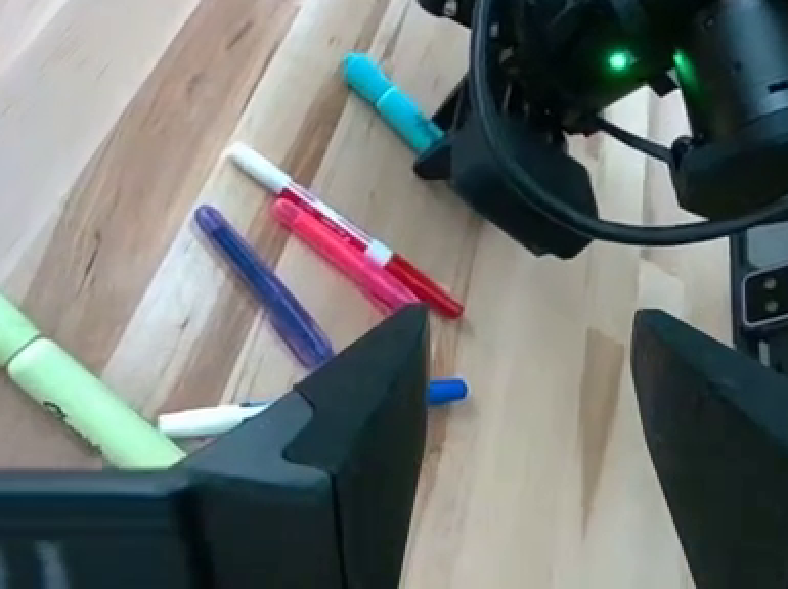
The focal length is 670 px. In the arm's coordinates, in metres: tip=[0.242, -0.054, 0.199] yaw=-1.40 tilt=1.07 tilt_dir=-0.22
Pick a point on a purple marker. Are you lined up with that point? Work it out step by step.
Purple marker: pixel (260, 283)
Where the gripper would land if it went straight down: (205, 523)
Offset right in the picture ≈ -0.002 m
Offset up in the picture ≈ 0.096 m
Picture right, in the arm's axes = (cos(yaw), sin(yaw)) = (cos(-1.40), sin(-1.40)) = (0.170, -0.985)
Picture up, in the arm's axes = (-sin(yaw), cos(yaw)) = (0.985, 0.170)
Move = offset right × picture right + offset up × picture up = -0.002 × (0.170, -0.985) + 0.096 × (0.985, 0.170) = (0.094, 0.018) m
Target = tip + move = (0.242, -0.054) + (0.094, 0.018) = (0.336, -0.036) m
Length of the move = √(0.094² + 0.018²) = 0.096 m
Lined up (within 0.02 m)? 0.096 ≥ 0.02, so no
